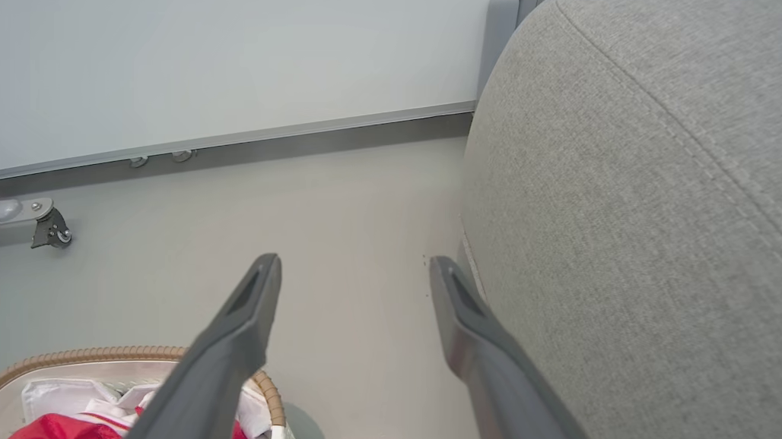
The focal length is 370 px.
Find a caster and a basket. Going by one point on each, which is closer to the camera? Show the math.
Caster: at (45, 229), depth ≈ 58.4 cm
Basket: at (82, 355), depth ≈ 32.0 cm
Depths: 32.0 < 58.4
Closer to the camera: basket
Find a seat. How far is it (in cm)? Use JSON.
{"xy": [654, 190], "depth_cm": 15.1}
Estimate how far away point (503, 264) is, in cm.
26.8
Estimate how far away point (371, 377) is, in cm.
41.8
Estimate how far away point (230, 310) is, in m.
0.09
